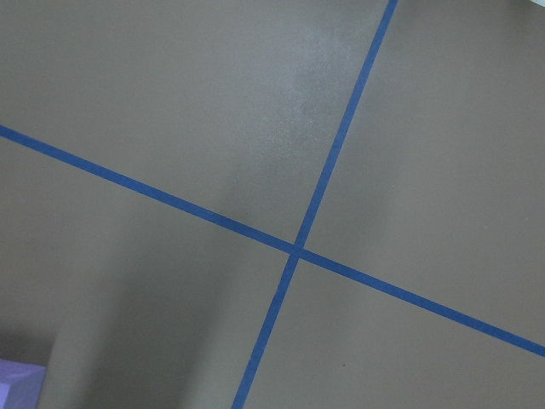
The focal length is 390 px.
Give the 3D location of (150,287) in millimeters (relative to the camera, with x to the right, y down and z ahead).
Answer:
(-115, 79, 369)

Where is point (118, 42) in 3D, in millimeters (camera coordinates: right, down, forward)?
(-162, -170, 413)

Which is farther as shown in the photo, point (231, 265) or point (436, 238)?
point (436, 238)

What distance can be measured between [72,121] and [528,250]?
1.617 feet

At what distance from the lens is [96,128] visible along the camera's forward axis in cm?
39.3

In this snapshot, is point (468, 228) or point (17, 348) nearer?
point (17, 348)

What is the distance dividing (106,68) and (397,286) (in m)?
0.37

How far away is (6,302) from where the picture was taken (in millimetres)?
352

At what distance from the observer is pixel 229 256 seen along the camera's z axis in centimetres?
38.3

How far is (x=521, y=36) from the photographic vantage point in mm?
472

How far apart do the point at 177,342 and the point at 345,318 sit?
0.529 feet

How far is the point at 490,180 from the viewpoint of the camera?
0.43 metres

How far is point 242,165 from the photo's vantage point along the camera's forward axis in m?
0.40

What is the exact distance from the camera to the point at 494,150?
0.44 meters

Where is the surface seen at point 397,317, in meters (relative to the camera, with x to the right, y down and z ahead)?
(0.124, 0.114, 0.391)

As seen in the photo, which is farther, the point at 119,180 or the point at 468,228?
the point at 468,228

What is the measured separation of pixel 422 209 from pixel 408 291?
0.09 meters

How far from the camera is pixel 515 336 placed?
0.40 meters

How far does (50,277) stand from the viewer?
1.184 ft

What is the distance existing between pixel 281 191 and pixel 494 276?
24.0cm

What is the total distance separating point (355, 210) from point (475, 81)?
214 mm
